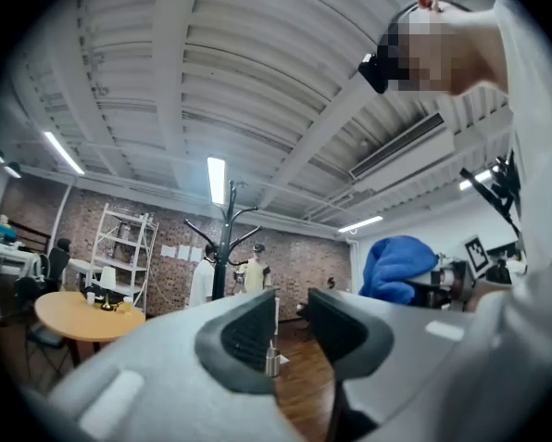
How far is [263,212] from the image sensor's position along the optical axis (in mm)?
2922

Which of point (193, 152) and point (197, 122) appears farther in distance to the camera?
point (193, 152)

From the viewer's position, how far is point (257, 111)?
51.13 inches

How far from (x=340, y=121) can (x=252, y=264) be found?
203.8 centimetres

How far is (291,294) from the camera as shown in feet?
10.15

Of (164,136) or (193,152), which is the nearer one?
(164,136)

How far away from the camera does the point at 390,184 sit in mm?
1828

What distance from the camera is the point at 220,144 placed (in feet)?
5.71

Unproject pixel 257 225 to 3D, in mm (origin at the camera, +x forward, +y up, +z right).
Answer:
(3243, -108, -444)

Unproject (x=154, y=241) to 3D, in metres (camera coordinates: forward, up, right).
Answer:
(2.282, -0.398, -2.414)

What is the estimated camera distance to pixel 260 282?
6.310 ft

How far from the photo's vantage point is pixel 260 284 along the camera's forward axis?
1.91 metres

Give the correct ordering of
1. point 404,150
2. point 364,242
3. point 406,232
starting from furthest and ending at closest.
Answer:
point 364,242 → point 406,232 → point 404,150

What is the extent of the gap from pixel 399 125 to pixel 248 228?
10.571 feet

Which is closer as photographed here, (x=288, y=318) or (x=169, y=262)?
(x=169, y=262)

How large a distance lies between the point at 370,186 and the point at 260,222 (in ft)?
7.78

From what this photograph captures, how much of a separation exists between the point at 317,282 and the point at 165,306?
350.9cm

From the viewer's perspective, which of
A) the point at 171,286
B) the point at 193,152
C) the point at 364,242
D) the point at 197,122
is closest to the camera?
the point at 197,122

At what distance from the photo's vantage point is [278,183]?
6.991 feet

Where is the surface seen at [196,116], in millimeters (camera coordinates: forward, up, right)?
(1313, 1234, -949)

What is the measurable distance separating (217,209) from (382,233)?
432.3cm

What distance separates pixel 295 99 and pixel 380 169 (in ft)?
4.37

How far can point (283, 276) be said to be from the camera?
10.378ft
